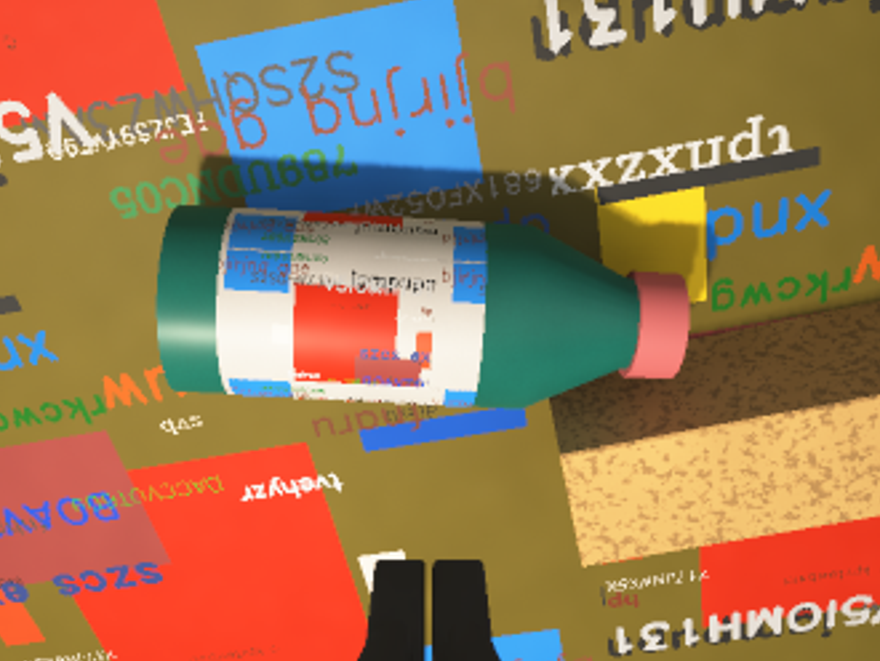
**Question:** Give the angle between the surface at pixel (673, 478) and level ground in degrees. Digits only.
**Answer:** 0

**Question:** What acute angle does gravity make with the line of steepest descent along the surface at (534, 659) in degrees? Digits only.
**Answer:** 90

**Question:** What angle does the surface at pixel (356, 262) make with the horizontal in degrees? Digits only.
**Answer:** 56

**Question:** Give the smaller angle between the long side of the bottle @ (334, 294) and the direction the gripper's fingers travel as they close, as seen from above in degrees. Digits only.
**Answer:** 4

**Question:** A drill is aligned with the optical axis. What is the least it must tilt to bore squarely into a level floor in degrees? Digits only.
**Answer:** 30

